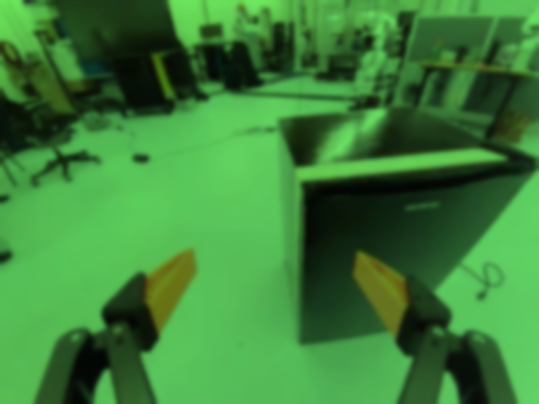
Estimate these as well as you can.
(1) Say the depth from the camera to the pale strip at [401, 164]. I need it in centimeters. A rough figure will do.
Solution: 39 cm.
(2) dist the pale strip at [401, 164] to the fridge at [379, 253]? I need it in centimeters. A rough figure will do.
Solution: 21 cm.
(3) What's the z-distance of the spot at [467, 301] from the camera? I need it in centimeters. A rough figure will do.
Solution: 96 cm.
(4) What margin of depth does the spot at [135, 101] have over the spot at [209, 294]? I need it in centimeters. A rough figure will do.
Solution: 260 cm.
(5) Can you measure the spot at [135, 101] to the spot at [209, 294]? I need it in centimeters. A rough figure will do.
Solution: 421 cm.
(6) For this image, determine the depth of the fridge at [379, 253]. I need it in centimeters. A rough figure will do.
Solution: 48 cm.
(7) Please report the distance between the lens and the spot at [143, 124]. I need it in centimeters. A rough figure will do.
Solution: 345 cm.
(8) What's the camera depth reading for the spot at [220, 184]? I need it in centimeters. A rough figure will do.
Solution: 183 cm.
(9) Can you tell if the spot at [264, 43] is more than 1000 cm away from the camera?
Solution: No.
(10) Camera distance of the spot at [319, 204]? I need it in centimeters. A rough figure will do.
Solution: 37 cm.
